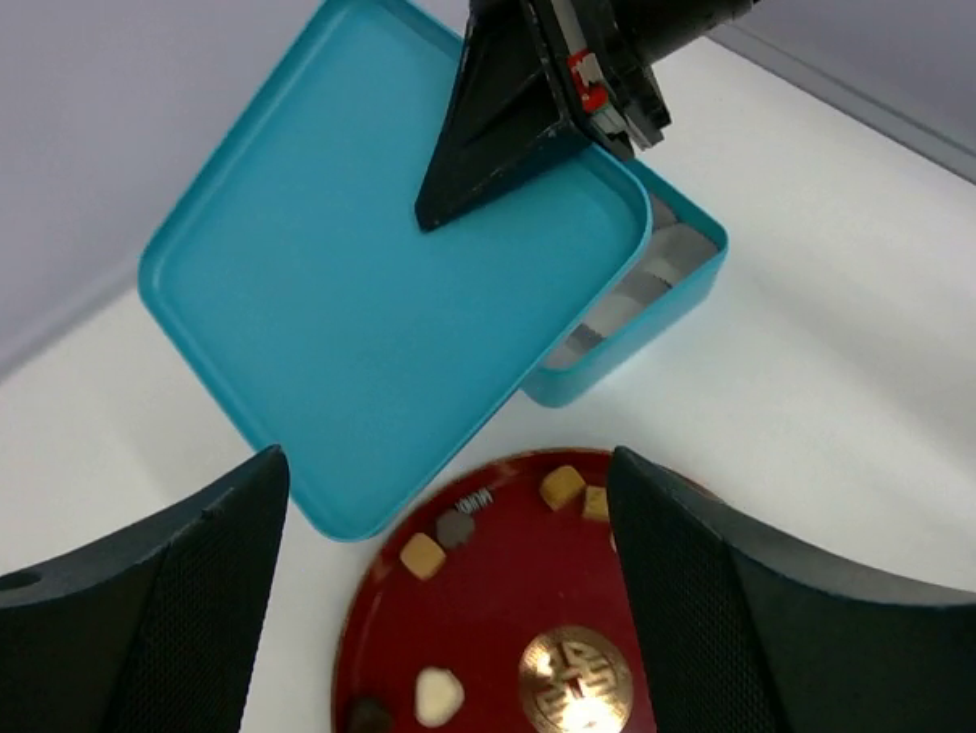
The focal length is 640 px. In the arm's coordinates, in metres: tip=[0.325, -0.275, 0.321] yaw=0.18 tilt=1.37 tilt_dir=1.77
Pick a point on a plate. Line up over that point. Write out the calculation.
Plate: pixel (492, 630)
Spot straight below the gripper: (508, 636)
Offset right in the picture ≈ -0.009 m
Offset up in the picture ≈ 0.004 m
Picture right, in the arm's axes = (cos(yaw), sin(yaw)) = (cos(0.18), sin(0.18)) = (0.984, 0.179)
Picture up, in the arm's axes = (-sin(yaw), cos(yaw)) = (-0.179, 0.984)
Move = offset right * picture right + offset up * picture up = -0.009 * (0.984, 0.179) + 0.004 * (-0.179, 0.984) = (-0.010, 0.002) m
Goal = tip + move = (0.325, -0.275) + (-0.010, 0.002) = (0.315, -0.273) m
Distance to move = sqrt((-0.010)^2 + 0.002^2) = 0.010 m
Already lined up (within 0.02 m)? 0.010 < 0.02, so yes
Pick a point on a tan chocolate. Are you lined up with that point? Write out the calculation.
Tan chocolate: pixel (421, 556)
Spot straight below the gripper: (508, 636)
Offset right in the picture ≈ -0.056 m
Offset up in the picture ≈ 0.052 m
Picture right, in the arm's axes = (cos(yaw), sin(yaw)) = (cos(0.18), sin(0.18)) = (0.984, 0.179)
Picture up, in the arm's axes = (-sin(yaw), cos(yaw)) = (-0.179, 0.984)
Move = offset right * picture right + offset up * picture up = -0.056 * (0.984, 0.179) + 0.052 * (-0.179, 0.984) = (-0.064, 0.041) m
Goal = tip + move = (0.325, -0.275) + (-0.064, 0.041) = (0.261, -0.234) m
Distance to move = sqrt((-0.064)^2 + 0.041^2) = 0.076 m
Lined up (within 0.02 m)? 0.076 >= 0.02, so no
